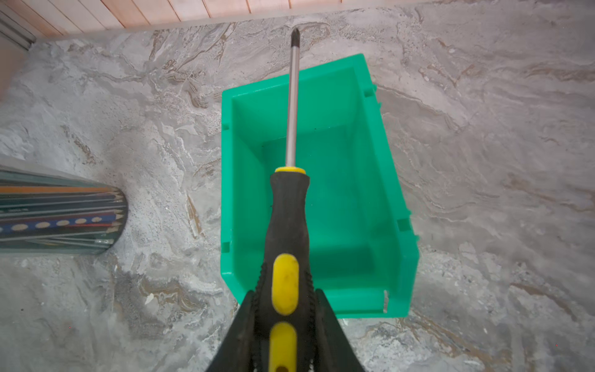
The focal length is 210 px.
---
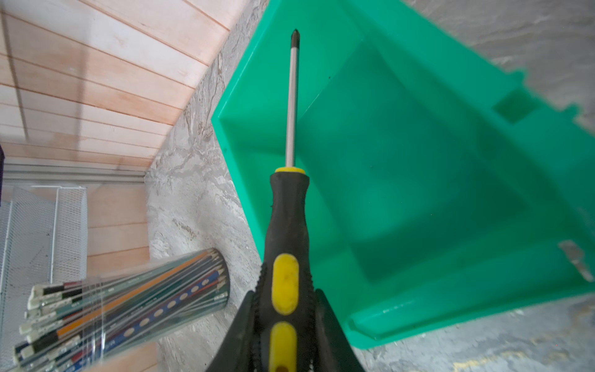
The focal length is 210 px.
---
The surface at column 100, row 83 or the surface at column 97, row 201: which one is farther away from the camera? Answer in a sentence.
Between the surface at column 97, row 201 and the surface at column 100, row 83, the one that lies farther from the camera is the surface at column 97, row 201.
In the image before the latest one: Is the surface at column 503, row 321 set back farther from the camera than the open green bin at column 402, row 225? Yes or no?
yes
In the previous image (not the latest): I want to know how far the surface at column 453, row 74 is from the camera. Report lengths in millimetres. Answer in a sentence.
The camera is separated from the surface at column 453, row 74 by 219 mm.
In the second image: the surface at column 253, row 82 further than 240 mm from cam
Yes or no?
no
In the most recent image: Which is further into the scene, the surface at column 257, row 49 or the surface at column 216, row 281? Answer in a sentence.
Looking at the surface at column 257, row 49 and the surface at column 216, row 281, the one further back is the surface at column 216, row 281.
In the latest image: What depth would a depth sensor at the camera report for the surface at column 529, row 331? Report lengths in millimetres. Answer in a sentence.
Seen from the camera, the surface at column 529, row 331 lies at a depth of 101 mm.
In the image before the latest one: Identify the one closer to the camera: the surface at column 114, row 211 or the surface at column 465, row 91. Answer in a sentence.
Checking the surface at column 114, row 211 against the surface at column 465, row 91, the one with less depth is the surface at column 465, row 91.
